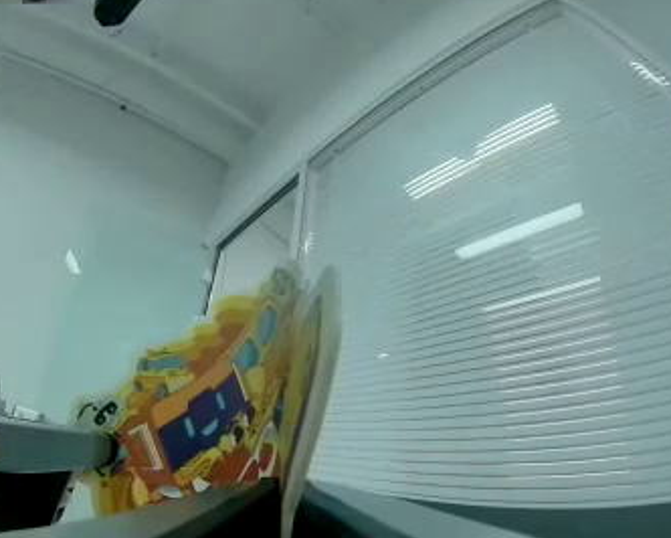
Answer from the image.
Give me the depth of pixel (75, 168). (Unit: meters) Leave out the unit. 1.65
Give me the depth of pixel (459, 178). (Unit: meters) Leave out the unit. 0.84
Give me the depth of pixel (330, 207). (Unit: meters) Leave out the unit. 1.24
Give me the depth of pixel (247, 92). (Unit: meters) Leave out the unit. 2.39
Give me the depth of pixel (156, 92). (Unit: meters) Leave out the unit. 2.15
Give me the depth of pixel (532, 122). (Unit: meters) Leave out the unit. 0.74
